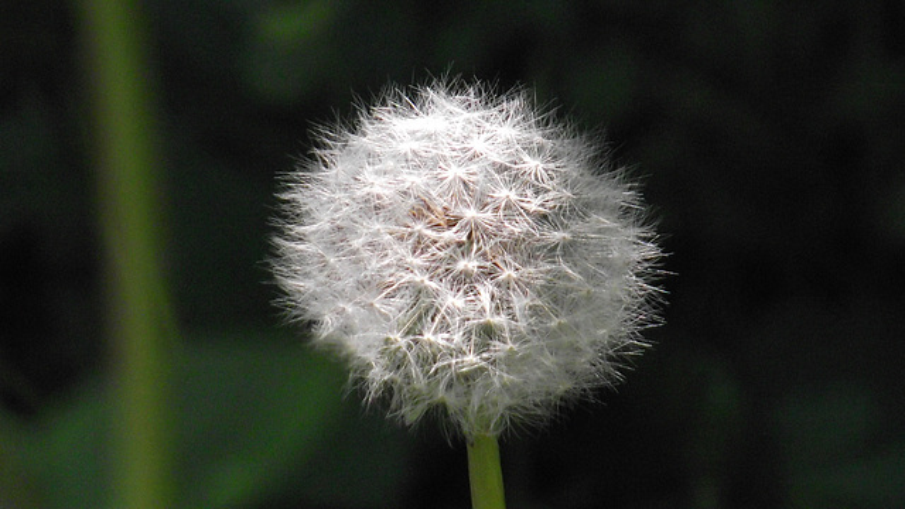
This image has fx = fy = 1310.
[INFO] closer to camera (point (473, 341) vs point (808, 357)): Point (473, 341).
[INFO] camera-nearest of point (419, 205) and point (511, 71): Point (419, 205).
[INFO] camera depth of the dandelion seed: 0.143 metres.
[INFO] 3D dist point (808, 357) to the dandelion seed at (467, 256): 0.074 metres.
